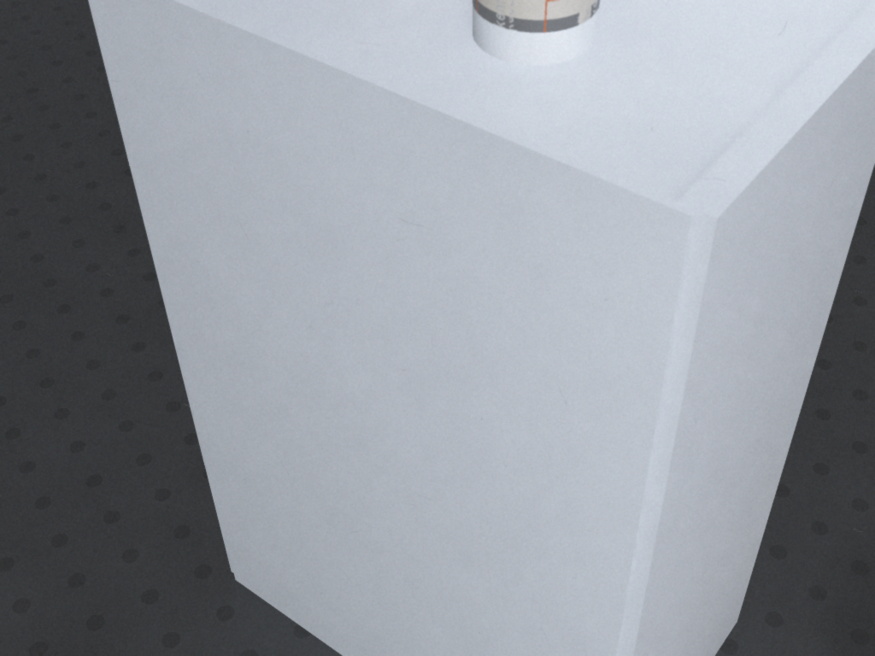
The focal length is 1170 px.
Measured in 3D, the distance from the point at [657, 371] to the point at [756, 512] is 310 millimetres.
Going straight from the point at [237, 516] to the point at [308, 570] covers 66 millimetres.
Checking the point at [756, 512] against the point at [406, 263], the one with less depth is the point at [406, 263].
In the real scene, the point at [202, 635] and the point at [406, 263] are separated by 463 millimetres, point to point.
